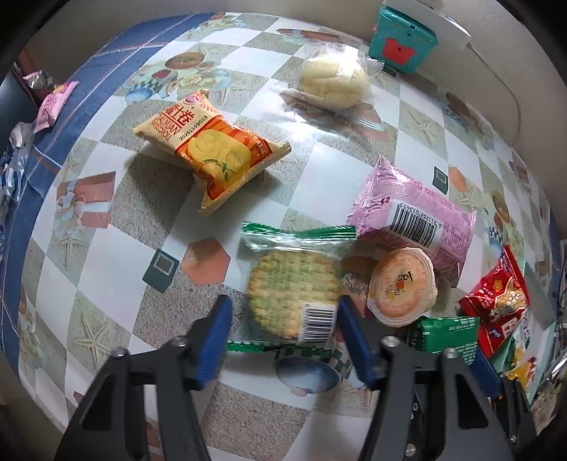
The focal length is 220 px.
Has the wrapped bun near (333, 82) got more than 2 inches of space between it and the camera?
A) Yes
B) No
A
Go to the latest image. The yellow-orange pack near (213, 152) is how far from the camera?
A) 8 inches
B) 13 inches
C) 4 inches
C
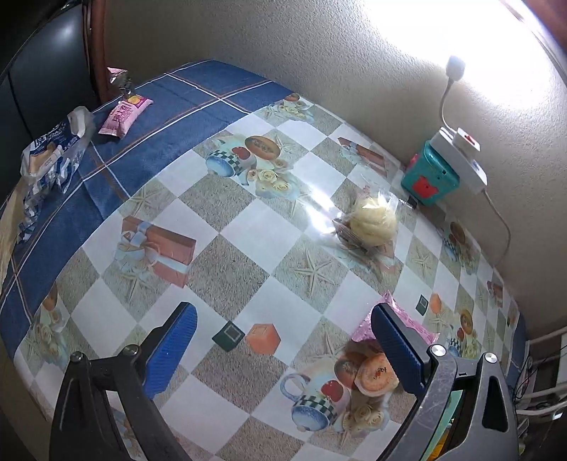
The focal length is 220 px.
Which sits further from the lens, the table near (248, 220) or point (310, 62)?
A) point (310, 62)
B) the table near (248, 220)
A
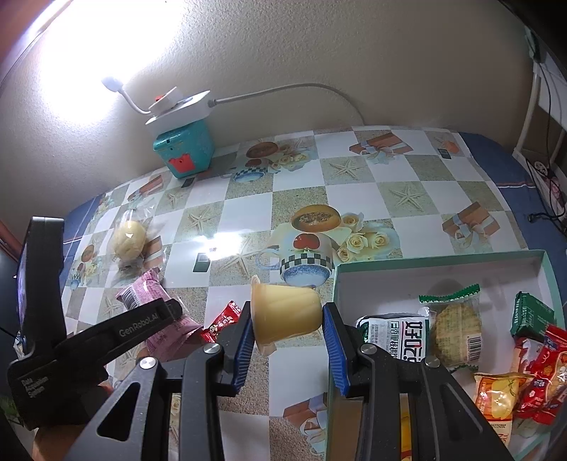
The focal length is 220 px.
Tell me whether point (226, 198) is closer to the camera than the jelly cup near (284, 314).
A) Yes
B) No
B
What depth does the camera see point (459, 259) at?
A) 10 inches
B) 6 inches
B
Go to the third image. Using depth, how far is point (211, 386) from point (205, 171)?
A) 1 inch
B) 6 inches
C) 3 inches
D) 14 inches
D
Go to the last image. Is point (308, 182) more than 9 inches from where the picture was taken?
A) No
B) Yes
B
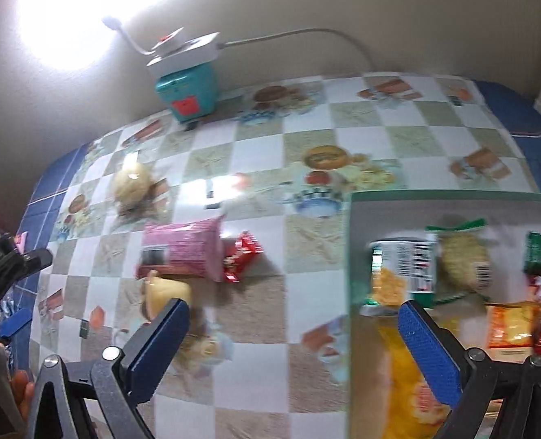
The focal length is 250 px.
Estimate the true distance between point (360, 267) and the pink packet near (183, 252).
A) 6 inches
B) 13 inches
A
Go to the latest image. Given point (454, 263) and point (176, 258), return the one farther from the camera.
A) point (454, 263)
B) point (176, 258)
B
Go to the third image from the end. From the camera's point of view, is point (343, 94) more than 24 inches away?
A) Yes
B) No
B
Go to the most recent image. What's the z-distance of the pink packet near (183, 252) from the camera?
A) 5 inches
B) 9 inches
B
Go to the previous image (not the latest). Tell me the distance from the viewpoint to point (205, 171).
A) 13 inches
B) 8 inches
A
